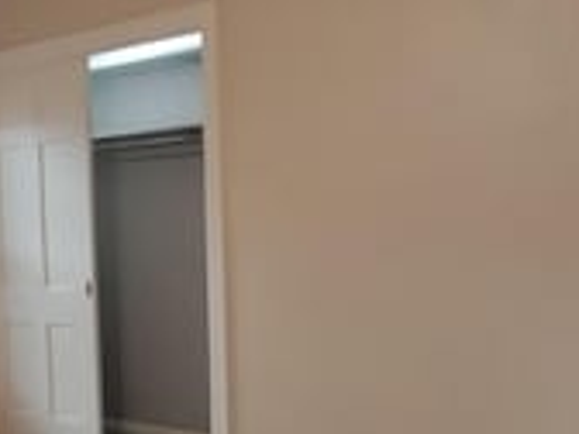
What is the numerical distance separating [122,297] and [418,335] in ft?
6.91

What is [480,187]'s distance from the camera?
12.4ft

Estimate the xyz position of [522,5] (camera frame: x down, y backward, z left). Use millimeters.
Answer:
(-657, -3696, -685)

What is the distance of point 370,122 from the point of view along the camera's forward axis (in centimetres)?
396

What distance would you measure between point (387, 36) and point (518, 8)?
433 mm

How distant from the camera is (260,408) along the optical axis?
4274 mm

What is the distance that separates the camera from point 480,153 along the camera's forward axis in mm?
3775

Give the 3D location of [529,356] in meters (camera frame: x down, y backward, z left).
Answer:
(0.47, -3.73, -0.75)

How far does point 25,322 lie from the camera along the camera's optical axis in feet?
16.4

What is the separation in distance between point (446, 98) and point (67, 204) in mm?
1824

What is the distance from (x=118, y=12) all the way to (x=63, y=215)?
3.16 ft

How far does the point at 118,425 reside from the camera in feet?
18.3

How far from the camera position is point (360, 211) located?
400 centimetres

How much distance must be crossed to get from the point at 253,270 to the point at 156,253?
129cm

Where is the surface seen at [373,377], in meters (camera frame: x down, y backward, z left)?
(0.59, -4.01, -0.29)

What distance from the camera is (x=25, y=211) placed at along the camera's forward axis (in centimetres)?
494

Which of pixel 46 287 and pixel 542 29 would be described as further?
pixel 46 287

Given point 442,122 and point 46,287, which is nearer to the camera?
point 442,122

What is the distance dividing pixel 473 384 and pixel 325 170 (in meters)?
0.92

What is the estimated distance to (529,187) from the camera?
146 inches
